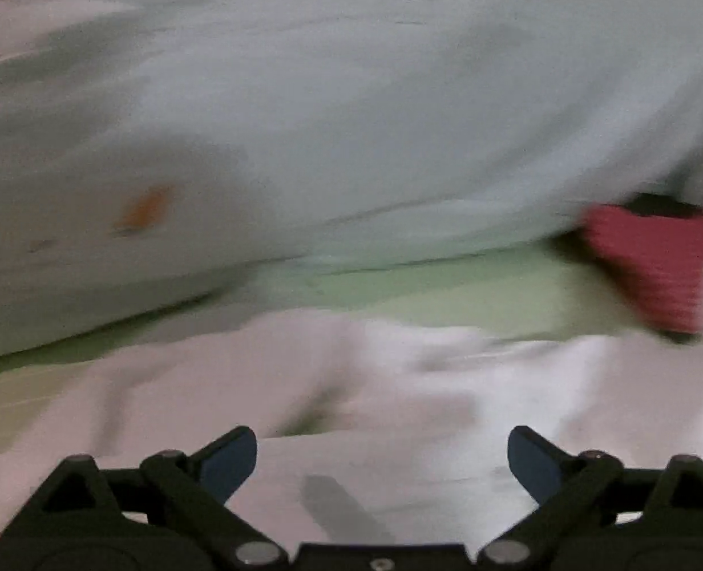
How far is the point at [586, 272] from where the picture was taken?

That's 404 mm.

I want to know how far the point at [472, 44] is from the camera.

Around 299 mm.

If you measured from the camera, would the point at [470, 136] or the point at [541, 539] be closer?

Should be the point at [541, 539].

